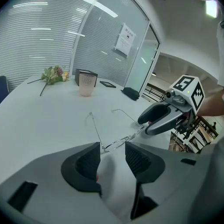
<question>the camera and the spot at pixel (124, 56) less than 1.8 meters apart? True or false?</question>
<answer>true</answer>
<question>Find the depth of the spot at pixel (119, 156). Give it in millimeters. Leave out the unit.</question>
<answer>125</answer>
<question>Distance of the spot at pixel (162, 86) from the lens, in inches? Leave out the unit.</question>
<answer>161.6</answer>
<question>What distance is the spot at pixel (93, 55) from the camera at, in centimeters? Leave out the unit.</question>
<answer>66.6</answer>
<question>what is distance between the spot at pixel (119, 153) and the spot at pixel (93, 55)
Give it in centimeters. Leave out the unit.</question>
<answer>99.6</answer>
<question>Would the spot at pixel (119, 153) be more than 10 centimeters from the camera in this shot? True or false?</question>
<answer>true</answer>
